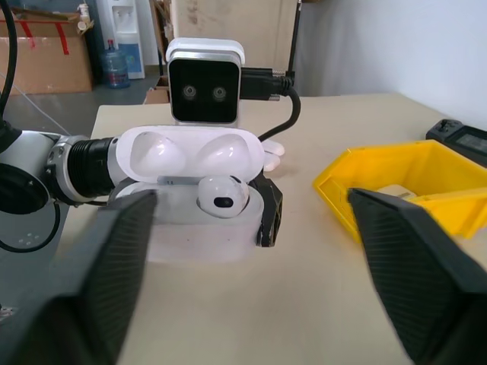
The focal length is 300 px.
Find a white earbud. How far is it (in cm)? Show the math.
Pixel: (222, 194)
Endpoints: (198, 196), (248, 196)
Size in pixels = 248 − 198 = 50 px
Actual size ≈ 2.2 cm
Distance from the camera = focal length × actual size / size in pixels = 300 × 2.2 / 50 = 13.2 cm
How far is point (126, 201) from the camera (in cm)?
8.5
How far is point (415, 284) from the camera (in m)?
0.07
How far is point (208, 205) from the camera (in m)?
0.13
